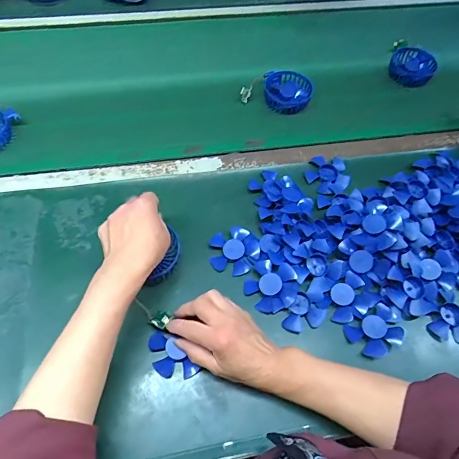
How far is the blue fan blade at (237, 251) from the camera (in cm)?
54.1
